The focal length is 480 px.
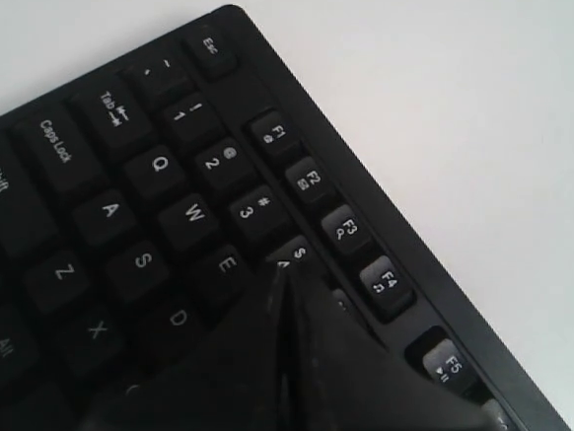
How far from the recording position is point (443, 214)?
180 millimetres

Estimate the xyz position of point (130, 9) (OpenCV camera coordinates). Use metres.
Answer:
(-0.061, -0.080, 0.185)

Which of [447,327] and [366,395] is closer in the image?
[366,395]

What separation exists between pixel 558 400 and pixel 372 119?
0.115 meters

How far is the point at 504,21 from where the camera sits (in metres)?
0.210

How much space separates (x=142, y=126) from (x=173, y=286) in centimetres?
5.1

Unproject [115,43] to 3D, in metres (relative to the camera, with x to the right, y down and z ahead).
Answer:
(-0.064, -0.065, 0.180)

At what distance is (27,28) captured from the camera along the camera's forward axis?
177mm

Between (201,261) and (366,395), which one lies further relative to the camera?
(201,261)

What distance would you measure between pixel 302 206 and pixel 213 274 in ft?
0.112

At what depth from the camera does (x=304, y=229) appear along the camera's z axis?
5.92 inches

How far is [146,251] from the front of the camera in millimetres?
141

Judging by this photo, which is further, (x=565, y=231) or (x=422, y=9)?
(x=422, y=9)

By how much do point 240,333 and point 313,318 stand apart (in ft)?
0.046

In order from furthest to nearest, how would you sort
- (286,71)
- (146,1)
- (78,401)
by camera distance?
1. (146,1)
2. (286,71)
3. (78,401)

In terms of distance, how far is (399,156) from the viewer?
18.4cm

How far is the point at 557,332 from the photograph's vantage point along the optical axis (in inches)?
6.81

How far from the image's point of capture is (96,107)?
0.152 m

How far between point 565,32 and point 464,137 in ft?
0.251

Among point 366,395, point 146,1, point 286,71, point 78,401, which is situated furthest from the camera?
point 146,1

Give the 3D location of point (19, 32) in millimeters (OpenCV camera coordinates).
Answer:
(-99, -68, 176)

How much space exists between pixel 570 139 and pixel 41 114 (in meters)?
0.195

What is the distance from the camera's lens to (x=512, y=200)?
185 millimetres
